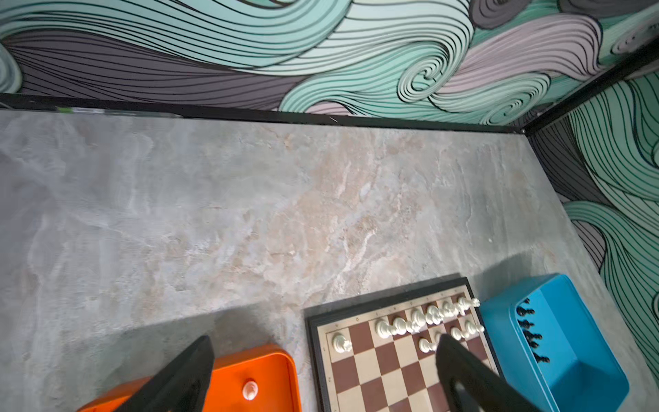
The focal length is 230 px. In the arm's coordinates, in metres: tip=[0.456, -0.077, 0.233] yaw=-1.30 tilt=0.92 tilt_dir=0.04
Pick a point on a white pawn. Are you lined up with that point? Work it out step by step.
White pawn: at (342, 345)
Where the gripper would land if it went straight down: (272, 330)
Error right in the image ≈ 0.081 m
Error up in the image ≈ -0.016 m
Image right, in the arm's axes = (cos(yaw), sin(yaw)) = (cos(-1.30), sin(-1.30)) = (0.267, -0.964)
Image up, in the arm's axes = (-sin(yaw), cos(yaw)) = (0.964, 0.267)
Move = error right * image right + error up * image up = 0.081 * (0.267, -0.964) + (-0.016) * (0.964, 0.267) = (0.006, -0.082) m
Goal = tip + move = (0.456, -0.077) + (0.006, -0.082) = (0.462, -0.159) m
Distance to move = sqrt(0.006^2 + (-0.082)^2) = 0.082 m
Lined up (within 0.02 m)? 0.082 >= 0.02, so no
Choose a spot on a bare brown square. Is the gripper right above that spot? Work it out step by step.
Bare brown square: at (344, 368)
Where the gripper would land if it went straight down: (272, 330)
Error right in the image ≈ 0.089 m
Error up in the image ≈ -0.040 m
Image right, in the arm's axes = (cos(yaw), sin(yaw)) = (cos(-1.30), sin(-1.30)) = (0.267, -0.964)
Image up, in the arm's axes = (-sin(yaw), cos(yaw)) = (0.964, 0.267)
Move = error right * image right + error up * image up = 0.089 * (0.267, -0.964) + (-0.040) * (0.964, 0.267) = (-0.015, -0.096) m
Goal = tip + move = (0.456, -0.077) + (-0.015, -0.096) = (0.441, -0.173) m
Distance to move = sqrt((-0.015)^2 + (-0.096)^2) = 0.097 m
Lined up (within 0.02 m)? 0.097 >= 0.02, so no
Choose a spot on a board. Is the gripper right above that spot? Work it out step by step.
Board: at (381, 376)
Where the gripper would land if it went straight down: (272, 330)
Error right in the image ≈ 0.140 m
Error up in the image ≈ -0.052 m
Image right, in the arm's axes = (cos(yaw), sin(yaw)) = (cos(-1.30), sin(-1.30)) = (0.267, -0.964)
Image up, in the arm's axes = (-sin(yaw), cos(yaw)) = (0.964, 0.267)
Move = error right * image right + error up * image up = 0.140 * (0.267, -0.964) + (-0.052) * (0.964, 0.267) = (-0.013, -0.149) m
Goal = tip + move = (0.456, -0.077) + (-0.013, -0.149) = (0.443, -0.226) m
Distance to move = sqrt((-0.013)^2 + (-0.149)^2) = 0.150 m
Lined up (within 0.02 m)? 0.150 >= 0.02, so no
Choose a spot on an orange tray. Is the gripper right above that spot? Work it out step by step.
Orange tray: at (280, 379)
Where the gripper would land if it went straight down: (272, 330)
Error right in the image ≈ 0.013 m
Error up in the image ≈ -0.049 m
Image right, in the arm's axes = (cos(yaw), sin(yaw)) = (cos(-1.30), sin(-1.30)) = (0.267, -0.964)
Image up, in the arm's axes = (-sin(yaw), cos(yaw)) = (0.964, 0.267)
Move = error right * image right + error up * image up = 0.013 * (0.267, -0.964) + (-0.049) * (0.964, 0.267) = (-0.044, -0.026) m
Goal = tip + move = (0.456, -0.077) + (-0.044, -0.026) = (0.412, -0.103) m
Distance to move = sqrt((-0.044)^2 + (-0.026)^2) = 0.051 m
Lined up (within 0.02 m)? 0.051 >= 0.02, so no
